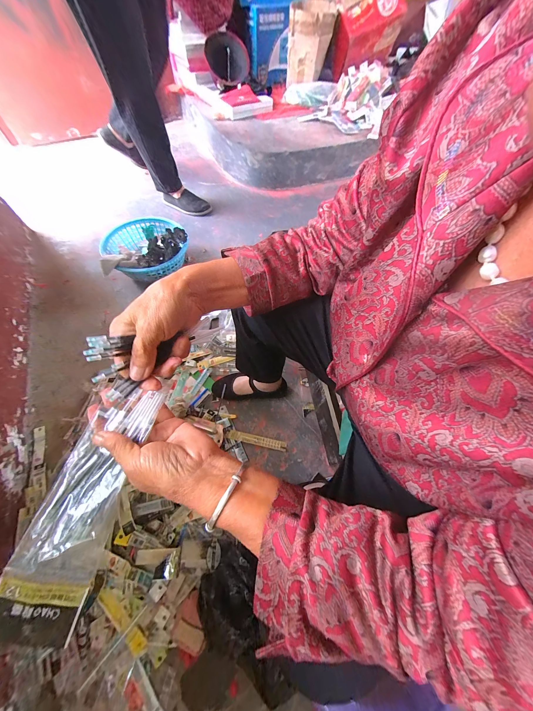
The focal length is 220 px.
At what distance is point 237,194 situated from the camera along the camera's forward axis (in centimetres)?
129.8

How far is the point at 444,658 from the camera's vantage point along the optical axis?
0.133 m

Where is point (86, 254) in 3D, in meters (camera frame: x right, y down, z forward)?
(-0.824, -0.463, 1.027)

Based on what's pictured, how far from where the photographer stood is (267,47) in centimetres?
156.5

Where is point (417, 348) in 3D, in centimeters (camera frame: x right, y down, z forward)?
(10.9, -0.5, 16.3)

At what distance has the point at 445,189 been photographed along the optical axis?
4.83 inches

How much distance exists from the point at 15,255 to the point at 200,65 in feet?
5.401

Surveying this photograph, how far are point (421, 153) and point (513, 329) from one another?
12.9cm

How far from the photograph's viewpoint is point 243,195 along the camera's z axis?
1.290 m

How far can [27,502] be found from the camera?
58.6 cm

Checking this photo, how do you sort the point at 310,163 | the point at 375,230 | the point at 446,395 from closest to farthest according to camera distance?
the point at 446,395
the point at 375,230
the point at 310,163

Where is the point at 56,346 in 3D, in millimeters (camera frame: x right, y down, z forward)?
(-751, -32, 803)

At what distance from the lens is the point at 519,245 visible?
0.394ft

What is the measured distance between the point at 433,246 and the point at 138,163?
1739mm

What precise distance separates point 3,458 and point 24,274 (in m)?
0.723

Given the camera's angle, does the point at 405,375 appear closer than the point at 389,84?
Yes

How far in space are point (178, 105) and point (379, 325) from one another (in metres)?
2.410

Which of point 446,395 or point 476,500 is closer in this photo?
point 476,500

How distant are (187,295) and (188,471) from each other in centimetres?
16.7

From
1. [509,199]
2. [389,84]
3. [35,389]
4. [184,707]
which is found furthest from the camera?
[389,84]

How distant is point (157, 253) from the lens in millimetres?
845

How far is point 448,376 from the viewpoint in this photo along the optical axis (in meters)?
0.154

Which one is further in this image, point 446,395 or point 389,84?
point 389,84
